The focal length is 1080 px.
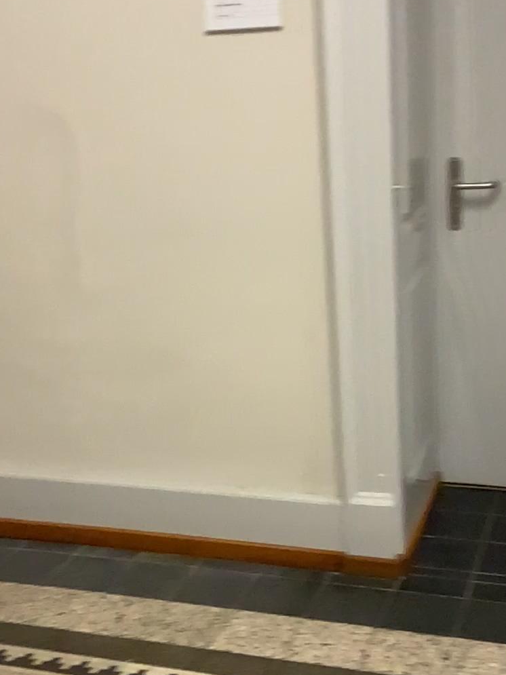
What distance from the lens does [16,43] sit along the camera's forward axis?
120 inches

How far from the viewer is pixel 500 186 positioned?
3363 millimetres

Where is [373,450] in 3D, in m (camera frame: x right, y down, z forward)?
(0.35, 0.33, 3.15)

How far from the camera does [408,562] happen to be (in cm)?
315

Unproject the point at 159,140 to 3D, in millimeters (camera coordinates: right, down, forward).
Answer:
(-259, -546, 2989)

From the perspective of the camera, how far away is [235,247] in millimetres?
3006

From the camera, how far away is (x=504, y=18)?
10.5ft

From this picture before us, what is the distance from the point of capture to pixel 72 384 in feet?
10.9

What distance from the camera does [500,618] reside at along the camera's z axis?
2810 millimetres

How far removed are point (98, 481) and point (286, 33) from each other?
4.84ft

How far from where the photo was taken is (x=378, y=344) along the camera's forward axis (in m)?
3.13

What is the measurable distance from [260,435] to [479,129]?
1166 mm

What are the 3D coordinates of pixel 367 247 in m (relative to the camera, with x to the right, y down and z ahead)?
(0.32, -0.25, 3.02)

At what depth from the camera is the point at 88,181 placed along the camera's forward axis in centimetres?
310
